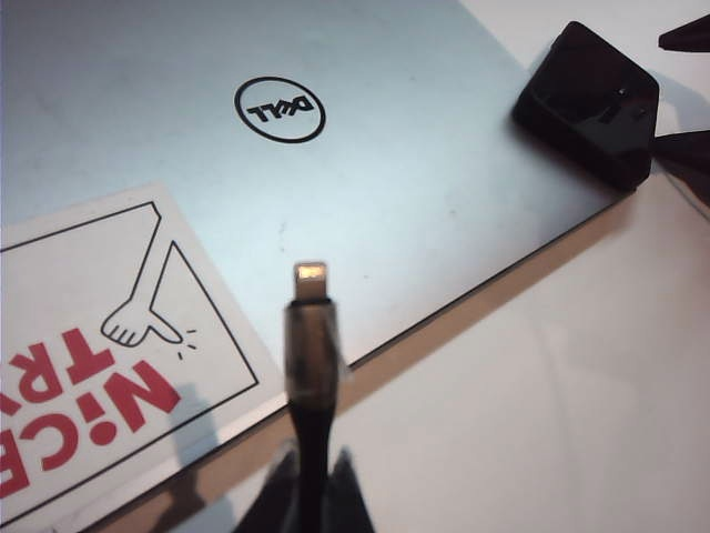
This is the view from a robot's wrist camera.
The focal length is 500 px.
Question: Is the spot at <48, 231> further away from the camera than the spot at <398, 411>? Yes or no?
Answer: no

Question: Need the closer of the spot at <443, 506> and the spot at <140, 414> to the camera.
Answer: The spot at <140, 414> is in front.

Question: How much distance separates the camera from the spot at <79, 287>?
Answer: 15.9 centimetres.

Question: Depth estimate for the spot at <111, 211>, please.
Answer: The spot at <111, 211> sits about 17.5 centimetres away.

